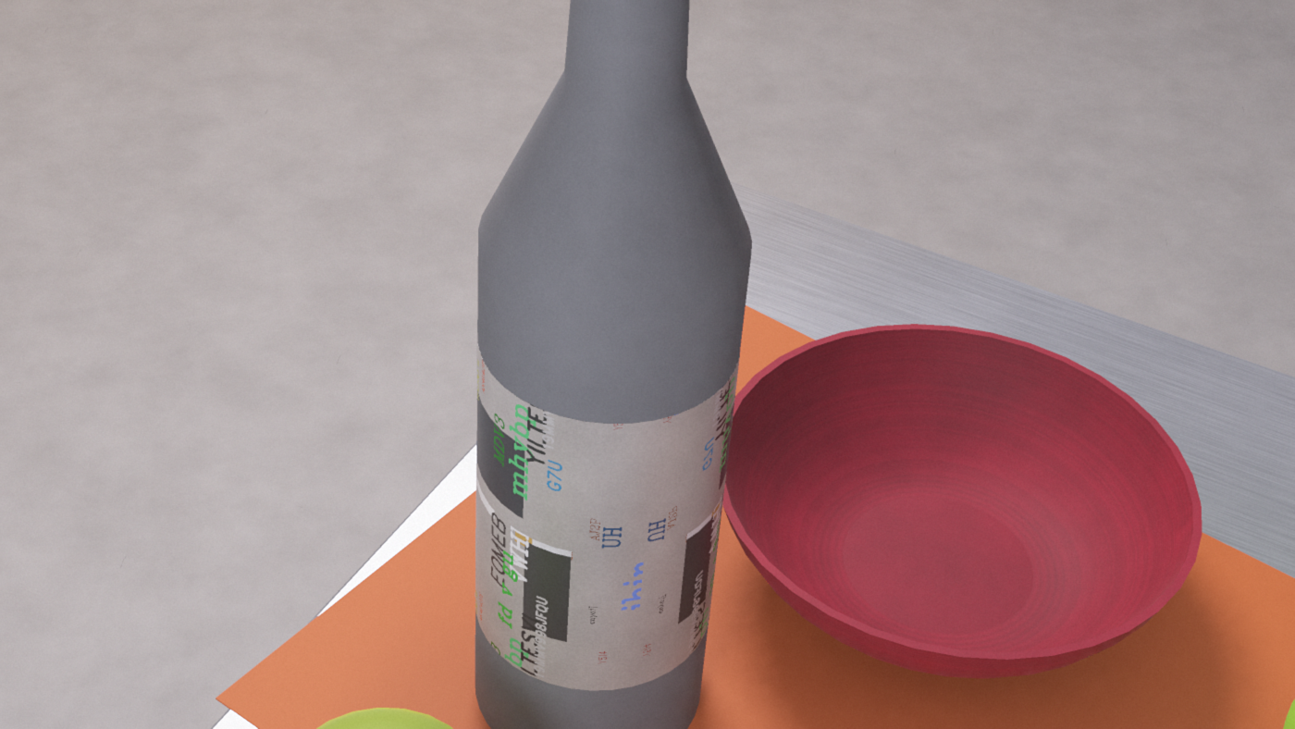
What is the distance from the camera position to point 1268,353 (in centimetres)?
183.5

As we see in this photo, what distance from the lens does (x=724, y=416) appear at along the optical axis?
1.875 feet

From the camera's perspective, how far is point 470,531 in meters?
0.722

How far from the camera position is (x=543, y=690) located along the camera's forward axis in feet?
2.033

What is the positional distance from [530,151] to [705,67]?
1663 mm

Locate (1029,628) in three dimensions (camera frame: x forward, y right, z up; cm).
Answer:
(69.5, 13.3, -9.2)

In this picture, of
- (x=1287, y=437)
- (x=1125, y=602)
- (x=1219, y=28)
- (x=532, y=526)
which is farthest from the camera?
(x=1219, y=28)

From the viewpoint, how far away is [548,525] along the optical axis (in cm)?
57.4

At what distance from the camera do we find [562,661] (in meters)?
0.608

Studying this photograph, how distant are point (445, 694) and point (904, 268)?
308 millimetres

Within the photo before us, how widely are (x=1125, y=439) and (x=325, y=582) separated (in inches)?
36.57

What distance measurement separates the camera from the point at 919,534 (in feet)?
2.392

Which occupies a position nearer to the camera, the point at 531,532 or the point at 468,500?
the point at 531,532

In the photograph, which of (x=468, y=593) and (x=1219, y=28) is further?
(x=1219, y=28)

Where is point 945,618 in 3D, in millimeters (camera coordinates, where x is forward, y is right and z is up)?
(697, 105, -89)

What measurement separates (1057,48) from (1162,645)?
5.354 ft

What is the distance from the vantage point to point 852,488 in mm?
744

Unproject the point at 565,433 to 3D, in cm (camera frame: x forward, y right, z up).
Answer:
(54.9, -2.3, -1.9)

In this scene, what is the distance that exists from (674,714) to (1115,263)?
1.380m

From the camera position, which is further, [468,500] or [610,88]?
[468,500]

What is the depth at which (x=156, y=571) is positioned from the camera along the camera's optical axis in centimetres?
154.0

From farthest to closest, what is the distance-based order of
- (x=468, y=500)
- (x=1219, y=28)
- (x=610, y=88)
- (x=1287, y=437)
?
(x=1219, y=28)
(x=1287, y=437)
(x=468, y=500)
(x=610, y=88)

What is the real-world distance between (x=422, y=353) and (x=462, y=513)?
104.3 centimetres
